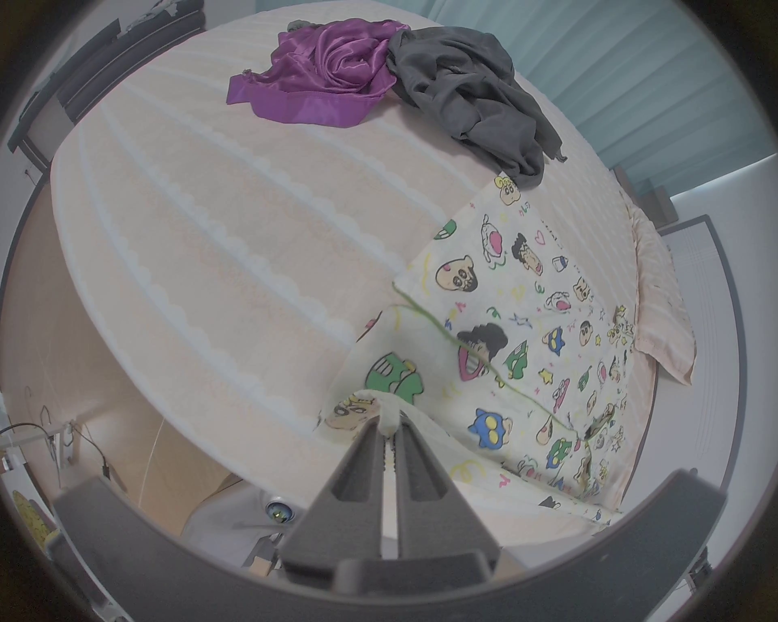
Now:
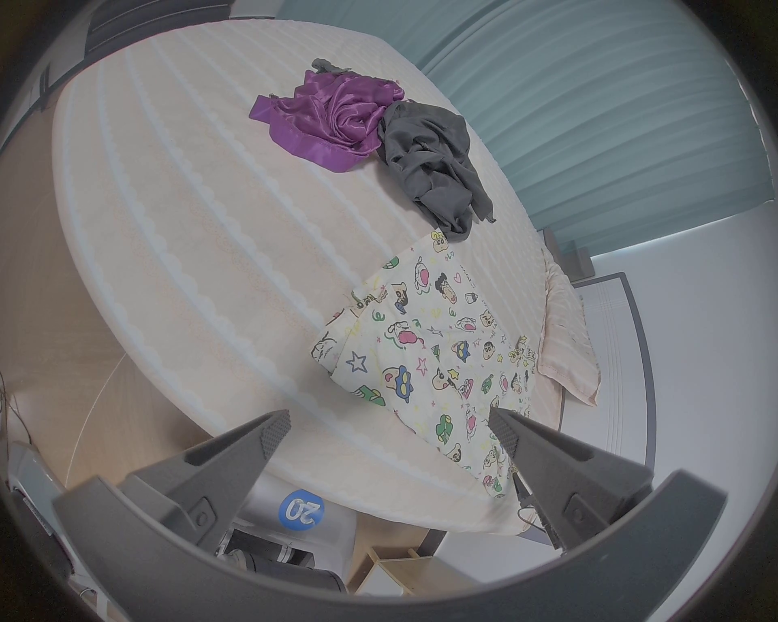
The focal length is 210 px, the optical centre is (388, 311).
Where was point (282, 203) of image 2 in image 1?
[275, 183]
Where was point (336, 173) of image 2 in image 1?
[345, 128]
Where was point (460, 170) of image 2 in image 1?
[512, 93]
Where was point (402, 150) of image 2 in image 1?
[426, 77]
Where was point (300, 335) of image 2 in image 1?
[323, 358]
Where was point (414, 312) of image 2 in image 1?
[489, 297]
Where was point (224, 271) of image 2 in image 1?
[213, 290]
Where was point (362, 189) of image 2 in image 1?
[385, 138]
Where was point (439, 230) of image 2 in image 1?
[504, 174]
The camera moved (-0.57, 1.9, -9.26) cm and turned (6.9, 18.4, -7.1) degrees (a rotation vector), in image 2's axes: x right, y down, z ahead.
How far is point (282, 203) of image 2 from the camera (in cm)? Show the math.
In image 1: (275, 183)
Lens distortion: too large to triangulate
Estimated depth ≈ 23.2 cm
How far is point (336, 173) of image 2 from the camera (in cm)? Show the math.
In image 1: (345, 128)
Lens distortion: too large to triangulate
Estimated depth ≈ 29.1 cm
